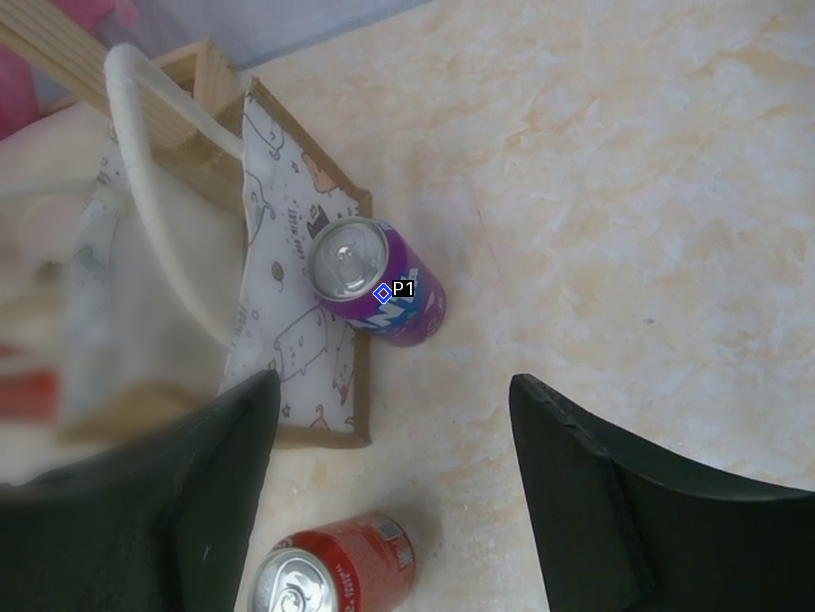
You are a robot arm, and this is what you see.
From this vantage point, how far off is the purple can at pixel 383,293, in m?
0.293 m.

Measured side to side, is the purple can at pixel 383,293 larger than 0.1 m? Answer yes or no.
No.

